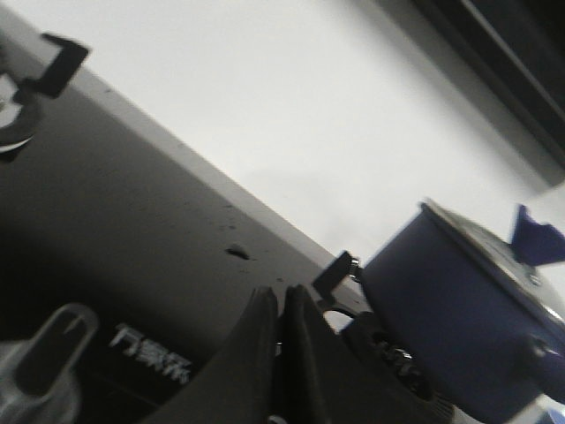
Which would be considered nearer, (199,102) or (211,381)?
(211,381)

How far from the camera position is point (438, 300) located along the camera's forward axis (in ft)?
0.991

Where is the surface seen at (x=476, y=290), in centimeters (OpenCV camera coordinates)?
(12.7, 6.3, 28.9)

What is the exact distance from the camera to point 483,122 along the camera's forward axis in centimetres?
58.4

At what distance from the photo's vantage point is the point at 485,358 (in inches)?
11.18

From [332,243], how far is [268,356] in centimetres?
56.2

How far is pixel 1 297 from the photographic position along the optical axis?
0.200 meters

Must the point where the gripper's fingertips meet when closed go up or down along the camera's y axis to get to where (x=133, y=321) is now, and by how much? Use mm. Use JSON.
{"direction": "down", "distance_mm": 39}

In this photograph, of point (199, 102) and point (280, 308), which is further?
point (199, 102)

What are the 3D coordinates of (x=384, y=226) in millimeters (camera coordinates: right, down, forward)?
(147, 46, 631)

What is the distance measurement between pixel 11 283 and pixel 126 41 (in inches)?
14.72

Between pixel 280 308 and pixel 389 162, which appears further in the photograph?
pixel 389 162

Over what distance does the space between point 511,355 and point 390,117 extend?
0.354 meters

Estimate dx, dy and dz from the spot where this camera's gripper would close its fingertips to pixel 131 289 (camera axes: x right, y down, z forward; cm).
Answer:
(-9.2, 2.5, 15.1)

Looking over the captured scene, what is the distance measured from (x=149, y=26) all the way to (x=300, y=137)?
222 millimetres

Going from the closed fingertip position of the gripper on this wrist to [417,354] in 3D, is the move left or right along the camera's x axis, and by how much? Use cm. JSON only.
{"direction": "right", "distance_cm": 9.2}

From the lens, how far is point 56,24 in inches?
19.51

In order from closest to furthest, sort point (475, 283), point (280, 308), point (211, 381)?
point (211, 381), point (475, 283), point (280, 308)

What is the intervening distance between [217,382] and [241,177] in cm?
52.0

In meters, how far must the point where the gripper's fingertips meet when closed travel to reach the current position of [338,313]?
0.332

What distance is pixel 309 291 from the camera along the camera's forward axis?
45.7 centimetres

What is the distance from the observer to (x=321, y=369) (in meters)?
0.075

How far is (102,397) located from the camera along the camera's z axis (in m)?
0.197

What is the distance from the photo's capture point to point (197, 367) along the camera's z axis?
0.253m

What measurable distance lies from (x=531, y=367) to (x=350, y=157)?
359mm

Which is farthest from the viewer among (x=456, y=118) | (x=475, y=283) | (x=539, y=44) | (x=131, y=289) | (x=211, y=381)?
(x=456, y=118)

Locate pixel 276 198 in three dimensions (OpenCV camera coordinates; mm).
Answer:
(-9, 5, 600)
